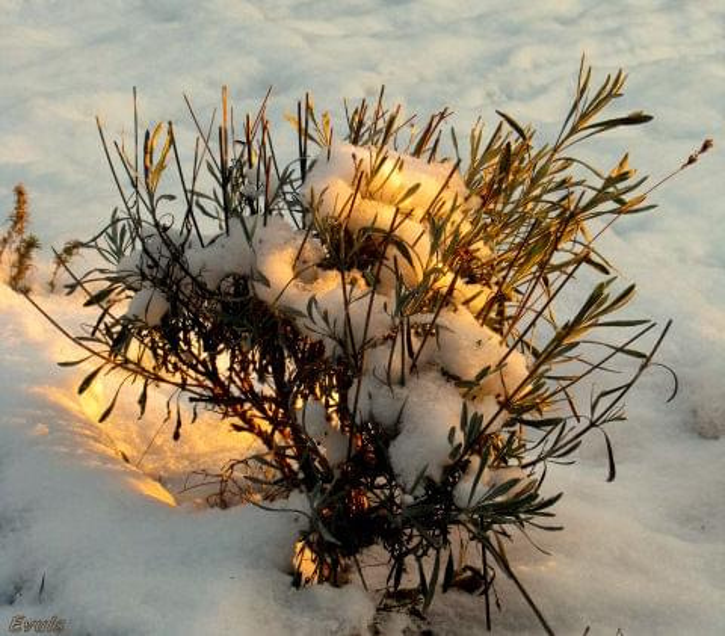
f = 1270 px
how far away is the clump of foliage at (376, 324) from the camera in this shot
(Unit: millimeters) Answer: About 865 mm.
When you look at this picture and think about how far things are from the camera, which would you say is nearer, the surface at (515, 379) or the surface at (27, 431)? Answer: The surface at (515, 379).
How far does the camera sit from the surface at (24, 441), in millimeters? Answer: About 1063 mm.
